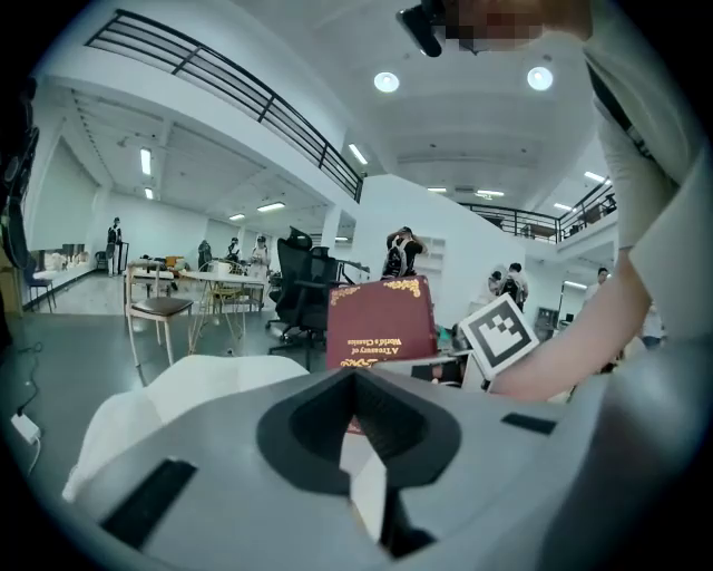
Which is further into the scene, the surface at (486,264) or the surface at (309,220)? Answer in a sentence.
Of the surface at (486,264) and the surface at (309,220), the one sitting further away is the surface at (309,220).

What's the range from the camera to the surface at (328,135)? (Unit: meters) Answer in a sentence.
Measured from the camera, the surface at (328,135) is 3.0 meters away.

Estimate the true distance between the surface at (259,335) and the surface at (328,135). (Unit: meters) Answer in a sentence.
The direct distance between the surface at (259,335) and the surface at (328,135) works out to 4.2 meters.

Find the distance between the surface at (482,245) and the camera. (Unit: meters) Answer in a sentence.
In camera coordinates, the surface at (482,245) has a depth of 2.8 meters.

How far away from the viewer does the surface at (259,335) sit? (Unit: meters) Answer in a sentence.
The z-distance from the camera to the surface at (259,335) is 1.6 meters.

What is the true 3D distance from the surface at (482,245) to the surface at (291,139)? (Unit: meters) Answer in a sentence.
The Euclidean distance from the surface at (482,245) to the surface at (291,139) measures 4.1 meters.

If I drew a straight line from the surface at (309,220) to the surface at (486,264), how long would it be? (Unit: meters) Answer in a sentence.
The distance from the surface at (309,220) to the surface at (486,264) is 5.0 meters.

